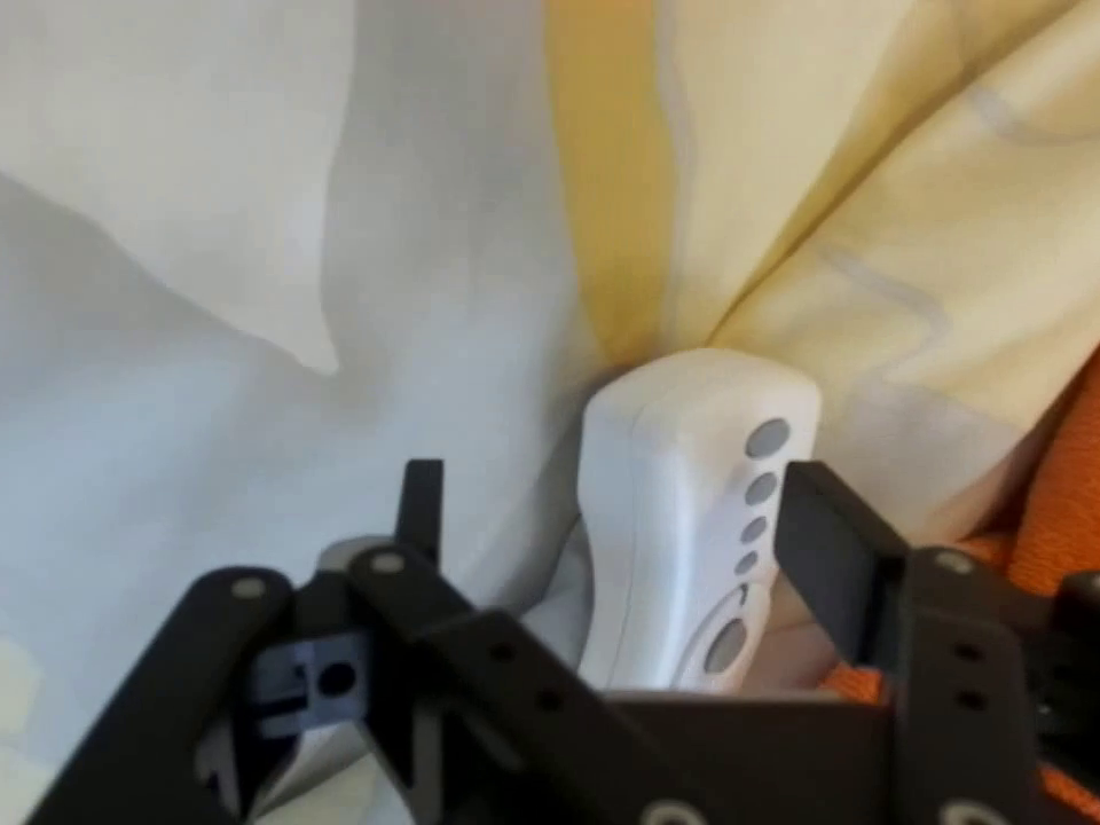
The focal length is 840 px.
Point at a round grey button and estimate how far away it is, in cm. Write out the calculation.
Location: (731, 637)
Edge pixels: (711, 674), (741, 620)
Apparent size = √((741 - 711)² + (674 - 620)²) = 62 px
Actual size ≈ 1.4 cm
Distance from the camera = focal length × actual size / apparent size = 840 × 1.4 / 62 = 19.0 cm
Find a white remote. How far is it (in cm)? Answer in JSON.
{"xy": [701, 422], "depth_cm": 15.4}
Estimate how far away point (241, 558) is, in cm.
19.1
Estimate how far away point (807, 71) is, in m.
0.181
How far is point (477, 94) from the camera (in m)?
0.162
